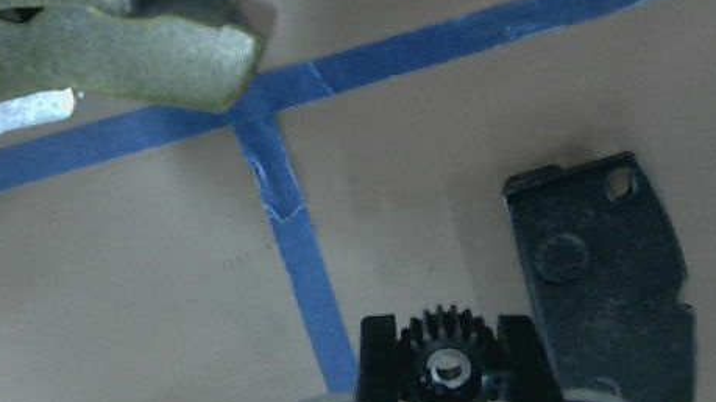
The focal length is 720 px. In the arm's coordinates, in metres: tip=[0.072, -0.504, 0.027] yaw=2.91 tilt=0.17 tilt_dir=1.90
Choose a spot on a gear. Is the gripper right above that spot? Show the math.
Gear: pixel (450, 349)
Where the gripper would land: (445, 361)
Offset right in the picture ~ -0.001 m
Offset up in the picture ~ 0.011 m
Picture right, in the arm's axes = (cos(yaw), sin(yaw)) = (cos(2.91), sin(2.91)) = (-0.973, 0.230)
Picture up, in the arm's axes = (-sin(yaw), cos(yaw)) = (-0.230, -0.973)
Move = offset right * picture right + offset up * picture up = -0.001 * (-0.973, 0.230) + 0.011 * (-0.230, -0.973) = (-0.002, -0.011) m
New position = tip + move = (0.072, -0.504) + (-0.002, -0.011) = (0.070, -0.515) m
Distance to move = sqrt((-0.002)**2 + (-0.011)**2) = 0.011 m
Lined up (within 0.02 m)? 0.011 < 0.02, so yes
